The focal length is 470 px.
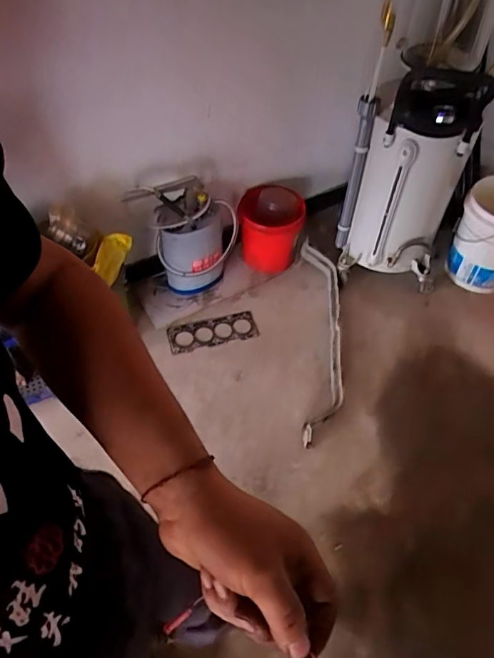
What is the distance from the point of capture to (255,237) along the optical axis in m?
1.730

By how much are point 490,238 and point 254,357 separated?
94.7cm

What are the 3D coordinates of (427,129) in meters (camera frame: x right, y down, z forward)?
(0.495, -0.548, 1.304)

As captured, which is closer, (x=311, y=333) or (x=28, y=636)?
(x=28, y=636)

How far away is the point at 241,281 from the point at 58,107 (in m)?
0.855

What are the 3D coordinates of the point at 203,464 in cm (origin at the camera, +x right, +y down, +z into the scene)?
(-3.0, 9.4, 32.9)

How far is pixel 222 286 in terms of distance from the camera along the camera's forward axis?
6.140 feet

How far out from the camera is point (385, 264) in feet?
5.735

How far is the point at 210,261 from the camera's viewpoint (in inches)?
67.58

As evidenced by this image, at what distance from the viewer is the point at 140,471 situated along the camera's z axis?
13.36 inches

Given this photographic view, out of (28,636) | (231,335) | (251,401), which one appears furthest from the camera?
(231,335)

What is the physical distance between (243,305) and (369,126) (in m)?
0.751

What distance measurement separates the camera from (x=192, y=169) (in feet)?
5.344

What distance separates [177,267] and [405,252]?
84.2 cm

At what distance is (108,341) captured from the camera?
37.7 cm

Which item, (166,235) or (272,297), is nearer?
(166,235)

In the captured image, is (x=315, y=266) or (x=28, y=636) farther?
(x=315, y=266)

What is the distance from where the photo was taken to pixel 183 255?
5.493ft

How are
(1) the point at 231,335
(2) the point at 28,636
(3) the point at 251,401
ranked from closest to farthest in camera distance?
1. (2) the point at 28,636
2. (3) the point at 251,401
3. (1) the point at 231,335

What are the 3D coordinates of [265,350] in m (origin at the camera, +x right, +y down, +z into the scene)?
(0.068, 0.078, 1.696)

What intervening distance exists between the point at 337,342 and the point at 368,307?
0.226 metres

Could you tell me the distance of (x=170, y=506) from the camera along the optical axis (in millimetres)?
324

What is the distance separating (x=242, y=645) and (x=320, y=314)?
104.7cm
